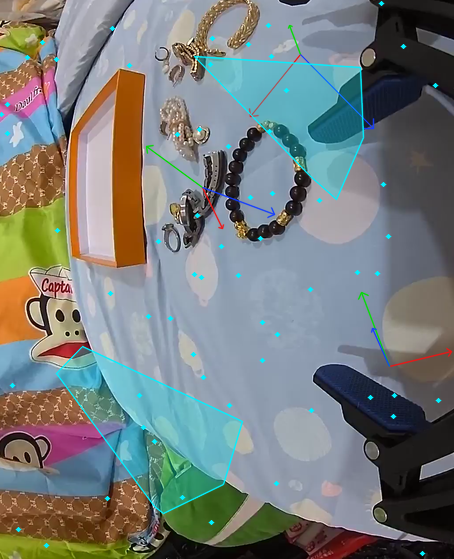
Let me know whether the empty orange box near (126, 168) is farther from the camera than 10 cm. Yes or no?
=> Yes.
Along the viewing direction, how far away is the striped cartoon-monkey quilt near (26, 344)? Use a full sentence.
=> The range from the camera to the striped cartoon-monkey quilt near (26, 344) is 42.1 cm.
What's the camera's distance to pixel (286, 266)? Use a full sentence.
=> The distance between the lens and pixel (286, 266) is 15.0 cm.
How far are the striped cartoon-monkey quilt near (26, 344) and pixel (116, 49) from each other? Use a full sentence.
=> The straight-line distance between the striped cartoon-monkey quilt near (26, 344) and pixel (116, 49) is 55.1 cm.
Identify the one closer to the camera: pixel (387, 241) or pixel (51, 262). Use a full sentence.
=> Looking at pixel (387, 241) and pixel (51, 262), what sits nearer the lens is pixel (387, 241).
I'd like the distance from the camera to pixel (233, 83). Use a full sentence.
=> From where the picture was taken, pixel (233, 83) is about 14.7 cm away.
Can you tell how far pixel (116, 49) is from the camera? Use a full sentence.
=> Pixel (116, 49) sits 26.8 cm from the camera.
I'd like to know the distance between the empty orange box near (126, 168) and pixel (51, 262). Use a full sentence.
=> The real-world distance between the empty orange box near (126, 168) and pixel (51, 262) is approximately 37.9 cm.
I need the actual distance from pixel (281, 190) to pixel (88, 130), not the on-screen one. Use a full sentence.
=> Pixel (281, 190) and pixel (88, 130) are 36.7 cm apart.
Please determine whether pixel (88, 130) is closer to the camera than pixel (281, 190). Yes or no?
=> No.
